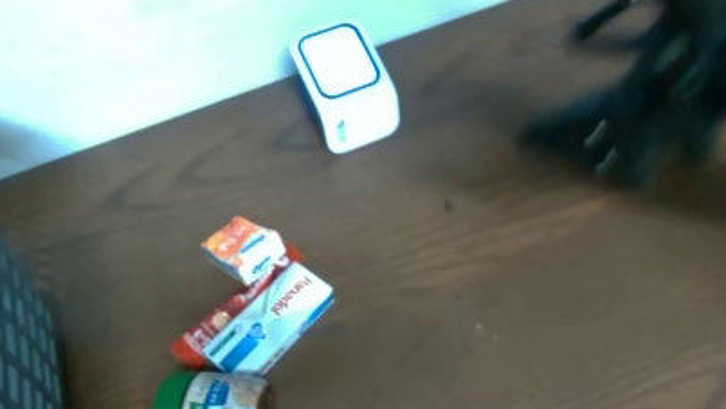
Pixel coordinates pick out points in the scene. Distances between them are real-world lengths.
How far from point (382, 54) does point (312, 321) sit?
1.272 feet

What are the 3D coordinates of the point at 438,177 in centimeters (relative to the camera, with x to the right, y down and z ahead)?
(8.1, -2.8, 64.7)

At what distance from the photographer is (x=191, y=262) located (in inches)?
23.38

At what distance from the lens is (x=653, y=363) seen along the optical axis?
1.675 feet

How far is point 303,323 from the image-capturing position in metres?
0.528

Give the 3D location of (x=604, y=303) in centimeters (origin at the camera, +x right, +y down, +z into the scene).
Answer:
(22.3, 9.3, 54.6)

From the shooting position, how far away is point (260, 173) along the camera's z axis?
663 mm

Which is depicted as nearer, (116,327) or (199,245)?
(116,327)

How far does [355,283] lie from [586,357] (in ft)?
0.719

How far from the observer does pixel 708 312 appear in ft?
1.762

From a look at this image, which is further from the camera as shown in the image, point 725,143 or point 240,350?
point 725,143

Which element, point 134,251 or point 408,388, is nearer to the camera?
point 408,388

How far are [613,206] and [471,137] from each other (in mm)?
169

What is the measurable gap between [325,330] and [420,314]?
9.1 centimetres

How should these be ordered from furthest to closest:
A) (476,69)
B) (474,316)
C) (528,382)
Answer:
1. (476,69)
2. (474,316)
3. (528,382)

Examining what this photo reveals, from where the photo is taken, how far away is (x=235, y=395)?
0.439m

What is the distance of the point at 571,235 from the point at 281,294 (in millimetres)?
294

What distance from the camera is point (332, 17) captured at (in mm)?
725

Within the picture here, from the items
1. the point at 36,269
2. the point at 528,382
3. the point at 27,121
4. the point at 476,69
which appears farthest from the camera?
the point at 476,69

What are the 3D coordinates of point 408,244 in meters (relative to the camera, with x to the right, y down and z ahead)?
(0.045, 0.041, 0.596)

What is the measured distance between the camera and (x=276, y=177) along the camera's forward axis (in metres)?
0.658

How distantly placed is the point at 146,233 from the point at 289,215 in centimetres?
15.5

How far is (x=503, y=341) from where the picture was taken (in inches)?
20.78
